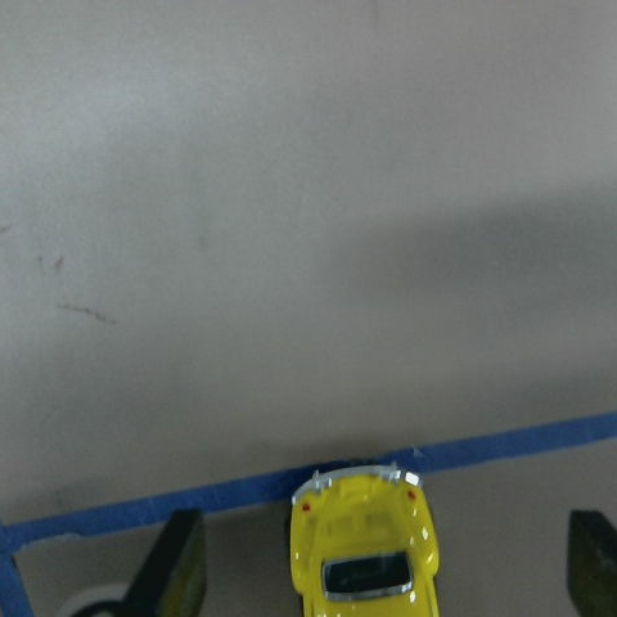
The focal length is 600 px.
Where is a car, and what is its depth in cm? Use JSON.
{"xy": [364, 553], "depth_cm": 17.2}
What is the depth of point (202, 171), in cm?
18.4
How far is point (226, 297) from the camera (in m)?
0.190
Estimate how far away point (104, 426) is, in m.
0.196
